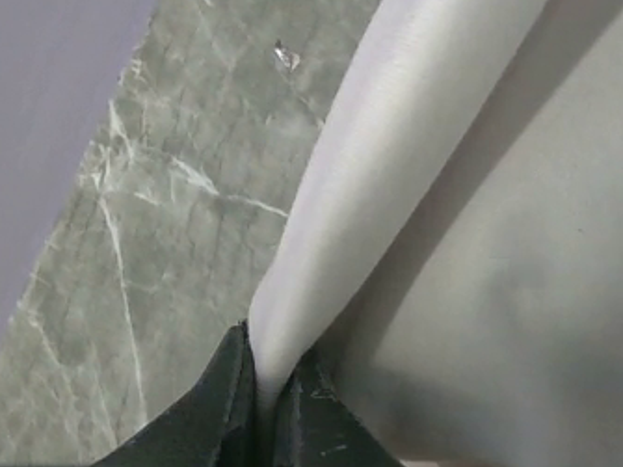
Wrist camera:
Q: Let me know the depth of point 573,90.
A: 6.1 inches.
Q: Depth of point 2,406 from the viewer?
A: 13.6 inches.
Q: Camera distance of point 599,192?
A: 6.1 inches.
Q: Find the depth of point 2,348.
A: 13.9 inches.
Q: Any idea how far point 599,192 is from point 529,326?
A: 1.3 inches.
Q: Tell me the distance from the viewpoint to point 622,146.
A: 6.0 inches.
